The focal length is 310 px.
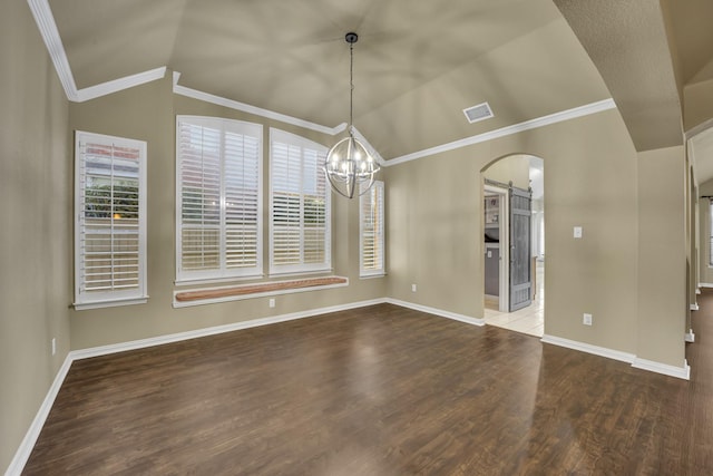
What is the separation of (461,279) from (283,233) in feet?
9.80

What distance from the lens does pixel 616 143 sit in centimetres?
340

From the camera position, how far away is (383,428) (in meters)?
2.22

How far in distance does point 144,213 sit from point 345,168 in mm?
2480

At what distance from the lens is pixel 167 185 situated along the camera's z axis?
153 inches

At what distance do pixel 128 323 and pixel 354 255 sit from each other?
11.5ft

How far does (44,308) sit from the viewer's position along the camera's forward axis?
2.44 meters

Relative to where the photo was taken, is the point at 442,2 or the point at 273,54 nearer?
the point at 442,2

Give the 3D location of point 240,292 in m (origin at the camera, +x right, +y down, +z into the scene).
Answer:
(-1.65, 0.77, 4.40)

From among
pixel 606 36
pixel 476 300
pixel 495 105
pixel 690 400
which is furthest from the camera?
pixel 476 300

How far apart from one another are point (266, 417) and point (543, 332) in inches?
147

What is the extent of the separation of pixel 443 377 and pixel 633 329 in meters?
2.17

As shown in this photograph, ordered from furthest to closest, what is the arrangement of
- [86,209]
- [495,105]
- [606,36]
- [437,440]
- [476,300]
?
[476,300]
[495,105]
[86,209]
[437,440]
[606,36]

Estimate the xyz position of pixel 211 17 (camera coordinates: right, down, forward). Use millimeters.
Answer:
(-1376, -2088, 2934)

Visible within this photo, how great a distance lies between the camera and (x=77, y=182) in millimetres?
3342

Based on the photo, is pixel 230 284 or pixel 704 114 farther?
pixel 230 284

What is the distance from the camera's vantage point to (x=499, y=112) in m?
4.12

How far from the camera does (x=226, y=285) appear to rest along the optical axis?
4574 mm

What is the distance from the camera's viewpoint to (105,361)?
3.32 metres

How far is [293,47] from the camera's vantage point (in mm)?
3486

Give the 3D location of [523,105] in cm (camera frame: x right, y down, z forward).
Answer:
(208, -166, 388)

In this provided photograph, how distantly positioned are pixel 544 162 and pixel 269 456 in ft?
14.3

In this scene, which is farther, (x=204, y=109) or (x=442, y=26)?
(x=204, y=109)
